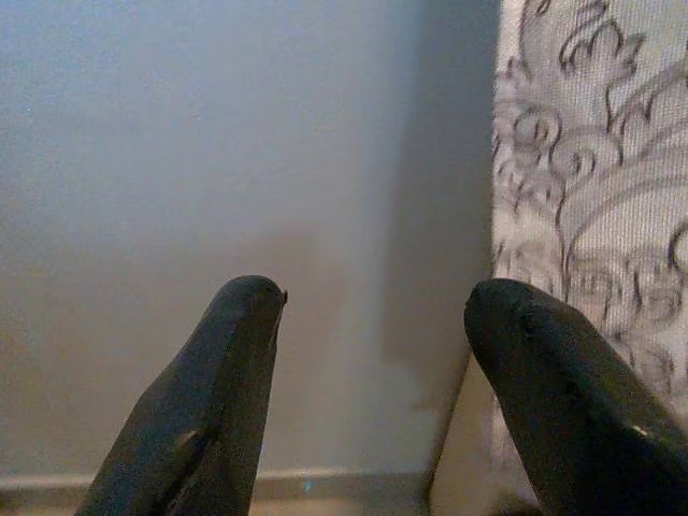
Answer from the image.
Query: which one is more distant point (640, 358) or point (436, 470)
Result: point (436, 470)
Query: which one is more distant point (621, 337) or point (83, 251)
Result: point (83, 251)
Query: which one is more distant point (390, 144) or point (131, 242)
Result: point (131, 242)
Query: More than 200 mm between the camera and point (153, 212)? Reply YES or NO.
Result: YES
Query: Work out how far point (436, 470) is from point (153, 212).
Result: 532 mm
